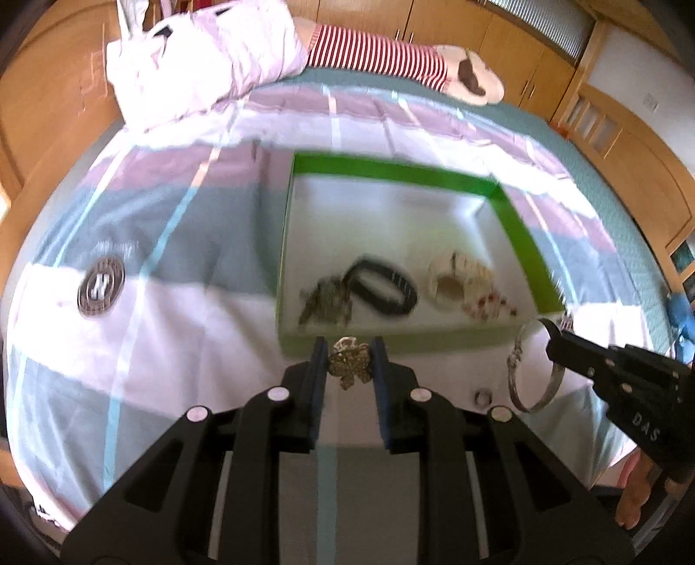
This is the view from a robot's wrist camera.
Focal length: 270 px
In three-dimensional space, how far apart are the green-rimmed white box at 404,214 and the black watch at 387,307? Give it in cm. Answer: Approx. 14.5 cm
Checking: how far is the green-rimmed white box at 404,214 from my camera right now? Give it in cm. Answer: Approx. 34.2 cm
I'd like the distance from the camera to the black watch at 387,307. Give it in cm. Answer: Approx. 25.6 cm
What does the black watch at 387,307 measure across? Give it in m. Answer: Approx. 0.066 m
